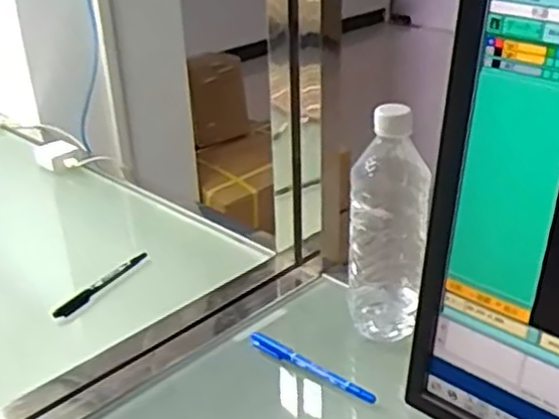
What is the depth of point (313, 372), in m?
0.635
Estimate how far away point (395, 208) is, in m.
0.627
